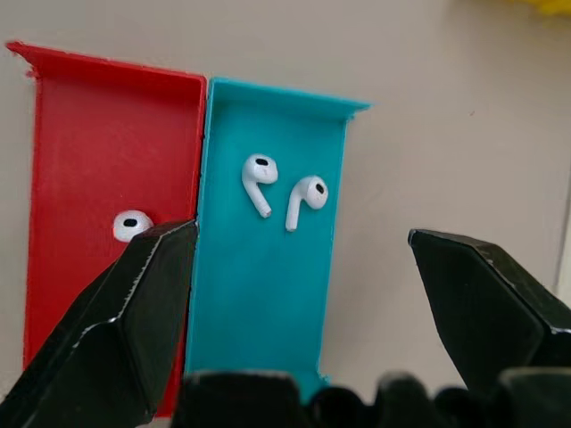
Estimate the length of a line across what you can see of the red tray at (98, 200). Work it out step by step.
True span ~ 7.3 cm
Endpoints: (30, 204), (196, 196)
Apparent span = sqrt((196 - 30)**2 + (204 - 196)**2) = 166 px
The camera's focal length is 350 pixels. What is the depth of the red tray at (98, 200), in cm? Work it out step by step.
Distance = focal length * true span / apparent span = 350 * 7.3 / 166 = 15.4 cm
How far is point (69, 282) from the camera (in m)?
0.161
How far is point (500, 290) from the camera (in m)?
0.067
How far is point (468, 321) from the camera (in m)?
0.076
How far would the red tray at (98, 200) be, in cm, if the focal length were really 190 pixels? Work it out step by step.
Distance = focal length * true span / apparent span = 190 * 7.3 / 166 = 8.4 cm
